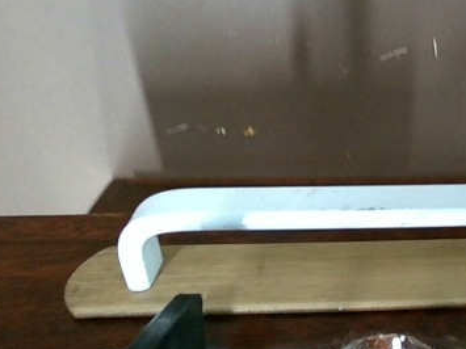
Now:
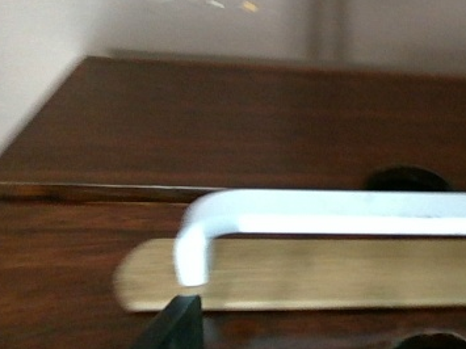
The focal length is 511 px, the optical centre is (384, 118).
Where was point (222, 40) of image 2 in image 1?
[229, 159]
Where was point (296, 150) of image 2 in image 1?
hidden
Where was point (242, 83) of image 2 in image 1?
hidden
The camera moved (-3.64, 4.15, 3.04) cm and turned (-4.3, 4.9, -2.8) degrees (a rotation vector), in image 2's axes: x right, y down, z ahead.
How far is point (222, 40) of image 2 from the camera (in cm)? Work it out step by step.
Match in image 1: (229, 159)
Lens distortion: small
Corrected for the turn = (229, 159) rotated by (4.3, -4.9, 2.8) degrees = (179, 112)
Disparity in y = 112 - 40 = 72 px
Pixels from centre = 112 - 118 = -6 px
Depth = (focal length × move down - pixels from centre × move ahead) / disparity = (511 × 4.15 - (-6) × 3.04) / 72 = (2120.65 - (-18.24)) / 72 = 2138.89 / 72 = 29.7 cm
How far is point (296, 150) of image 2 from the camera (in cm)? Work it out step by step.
Match in image 1: hidden, so can't triangulate
Depth ≈ 23.1 cm
